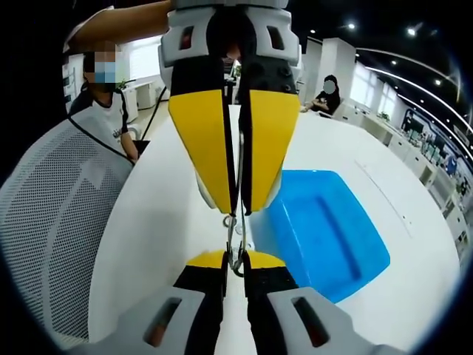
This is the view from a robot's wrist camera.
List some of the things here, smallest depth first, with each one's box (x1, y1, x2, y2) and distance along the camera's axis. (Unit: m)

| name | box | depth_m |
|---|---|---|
| blue plastic tray | [268, 171, 390, 302] | 0.172 |
| white cabinet | [123, 88, 138, 123] | 2.319 |
| white cabinet | [333, 102, 364, 126] | 3.081 |
| white cabinet | [137, 83, 157, 109] | 3.093 |

